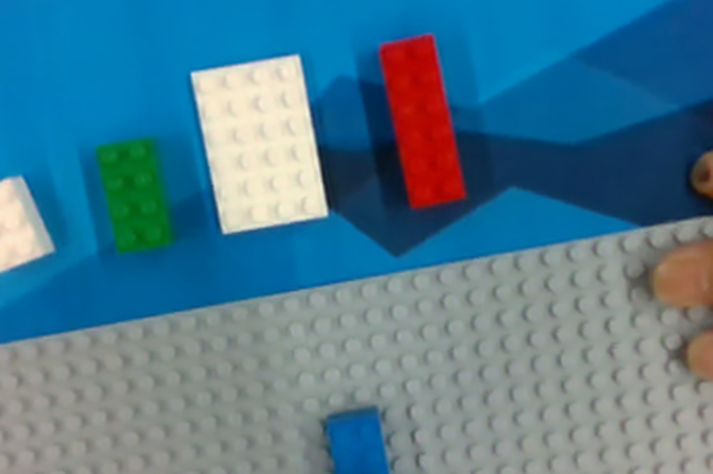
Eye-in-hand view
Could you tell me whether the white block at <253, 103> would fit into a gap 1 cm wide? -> no
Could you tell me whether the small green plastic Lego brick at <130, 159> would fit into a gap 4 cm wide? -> yes
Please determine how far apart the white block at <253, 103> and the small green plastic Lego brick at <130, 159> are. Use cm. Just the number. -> 4.1
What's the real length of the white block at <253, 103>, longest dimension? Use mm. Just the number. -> 50
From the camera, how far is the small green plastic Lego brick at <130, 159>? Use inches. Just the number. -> 11.2
